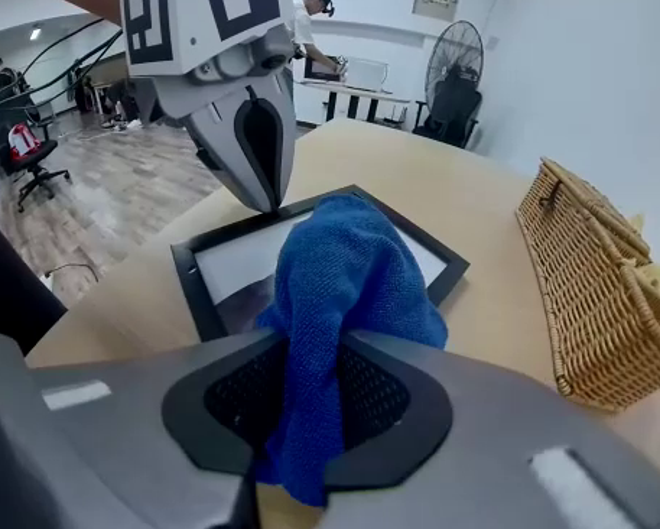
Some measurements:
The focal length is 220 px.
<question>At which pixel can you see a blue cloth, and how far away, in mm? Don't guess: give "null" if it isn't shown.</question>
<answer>(344, 278), 82 mm</answer>
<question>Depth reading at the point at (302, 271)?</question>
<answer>Approx. 85 mm.</answer>
